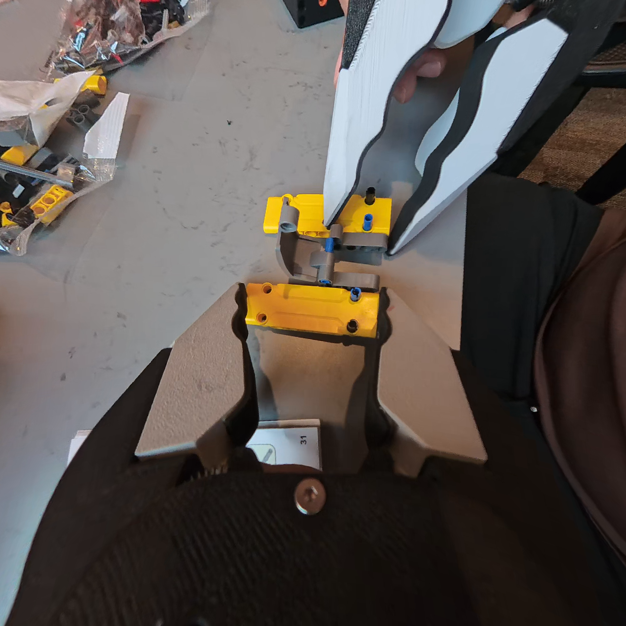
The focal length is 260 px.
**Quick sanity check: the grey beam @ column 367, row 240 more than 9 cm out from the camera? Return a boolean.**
True

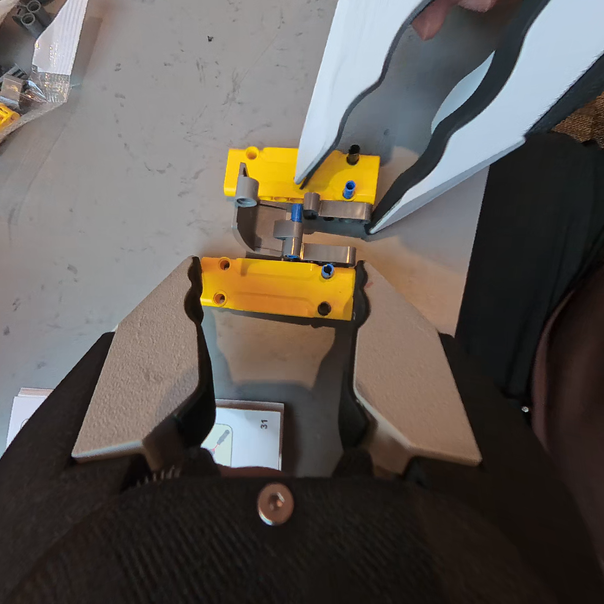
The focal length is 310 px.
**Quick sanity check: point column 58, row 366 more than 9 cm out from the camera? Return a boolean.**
True

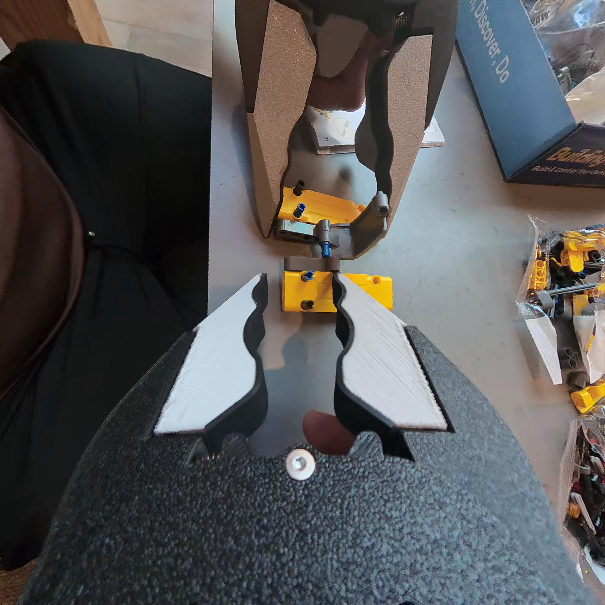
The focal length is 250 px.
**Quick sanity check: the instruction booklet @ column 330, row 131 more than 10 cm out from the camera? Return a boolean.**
True

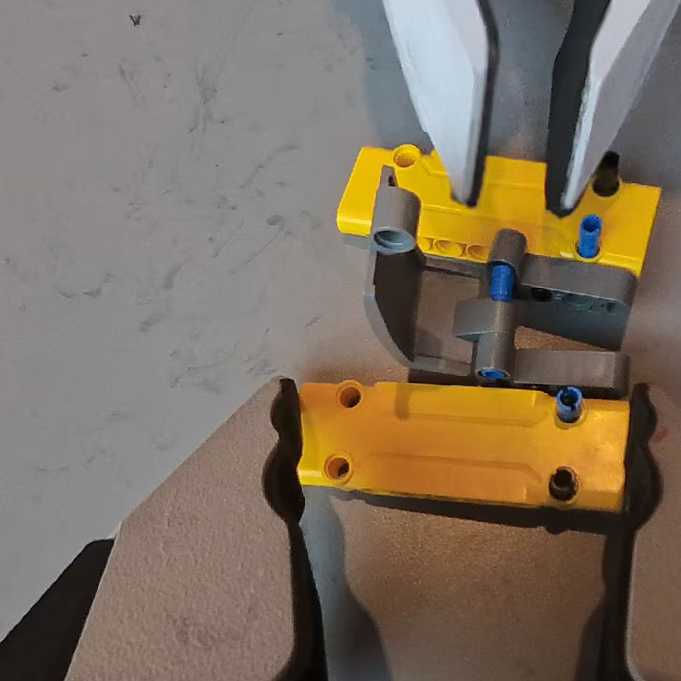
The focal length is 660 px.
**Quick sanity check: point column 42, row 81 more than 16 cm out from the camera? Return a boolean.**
True

